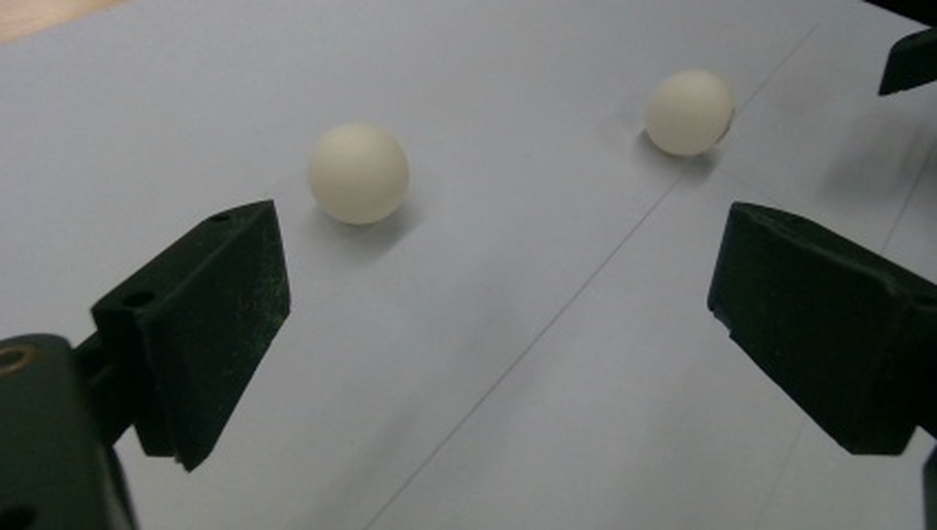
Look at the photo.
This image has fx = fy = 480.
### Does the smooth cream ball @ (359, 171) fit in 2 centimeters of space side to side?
No.

